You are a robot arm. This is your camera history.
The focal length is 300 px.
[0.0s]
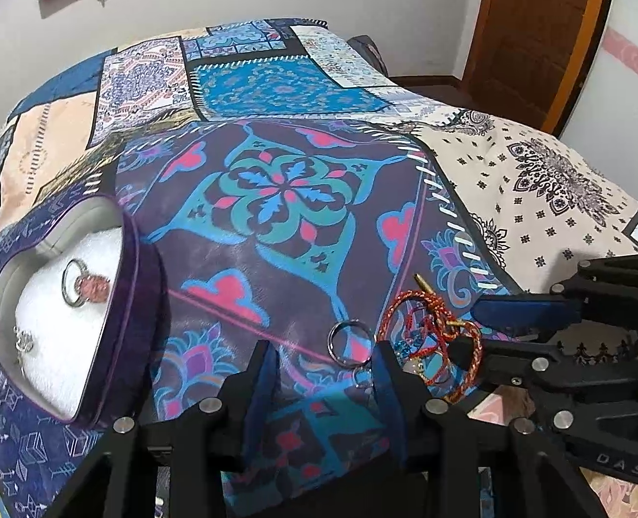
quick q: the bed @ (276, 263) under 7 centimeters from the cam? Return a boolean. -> false
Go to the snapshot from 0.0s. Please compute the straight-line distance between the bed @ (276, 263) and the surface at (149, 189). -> 8.7 centimeters
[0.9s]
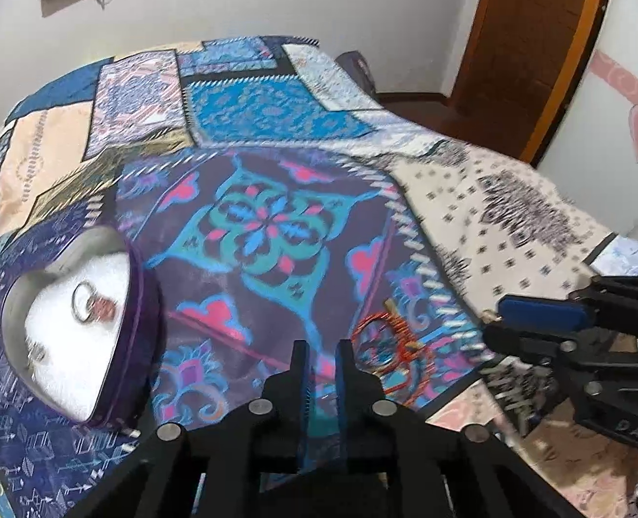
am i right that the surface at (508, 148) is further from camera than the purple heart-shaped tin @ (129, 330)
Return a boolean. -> true
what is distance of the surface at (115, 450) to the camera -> 9.8 centimeters
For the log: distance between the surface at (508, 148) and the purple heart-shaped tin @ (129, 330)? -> 201.2 centimeters
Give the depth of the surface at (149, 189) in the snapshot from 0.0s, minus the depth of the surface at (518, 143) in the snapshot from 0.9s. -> -127.6 centimeters
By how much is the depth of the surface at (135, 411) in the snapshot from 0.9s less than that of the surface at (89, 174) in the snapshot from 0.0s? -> 4.4 centimeters
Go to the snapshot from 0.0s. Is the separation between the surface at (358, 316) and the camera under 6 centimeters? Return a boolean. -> false
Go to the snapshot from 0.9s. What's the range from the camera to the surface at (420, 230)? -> 20.7 centimeters
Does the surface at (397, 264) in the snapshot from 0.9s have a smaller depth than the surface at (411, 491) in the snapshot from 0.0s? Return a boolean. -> false
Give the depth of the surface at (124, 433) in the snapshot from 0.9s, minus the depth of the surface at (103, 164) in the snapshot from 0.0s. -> -6.0 centimeters
